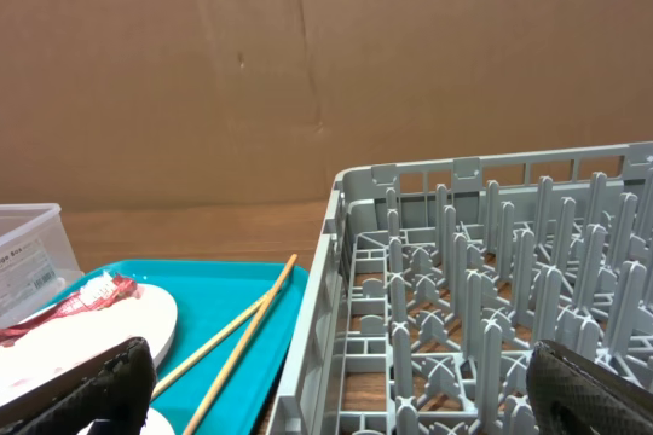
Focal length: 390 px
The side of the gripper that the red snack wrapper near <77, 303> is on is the left.
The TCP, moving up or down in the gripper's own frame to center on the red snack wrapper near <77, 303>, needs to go 18.1 centimetres down.
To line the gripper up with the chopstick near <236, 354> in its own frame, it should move 9.0 centimetres left and 17.9 centimetres down.
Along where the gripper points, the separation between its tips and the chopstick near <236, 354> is 18.6 centimetres.
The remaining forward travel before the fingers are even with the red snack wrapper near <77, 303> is 25.8 centimetres.
